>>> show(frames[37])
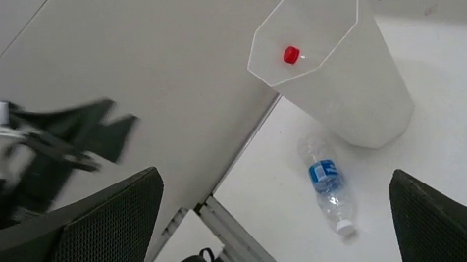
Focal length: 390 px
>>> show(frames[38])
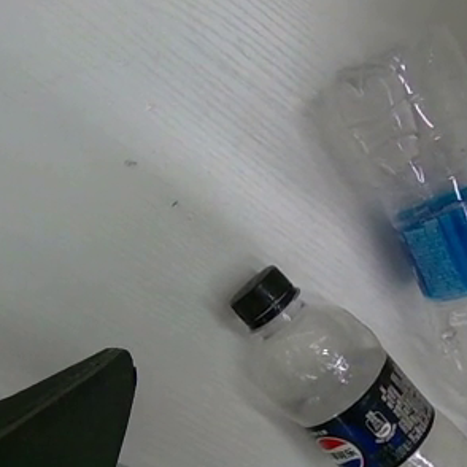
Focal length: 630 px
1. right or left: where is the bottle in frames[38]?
right
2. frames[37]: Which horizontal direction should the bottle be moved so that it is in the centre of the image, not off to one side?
left
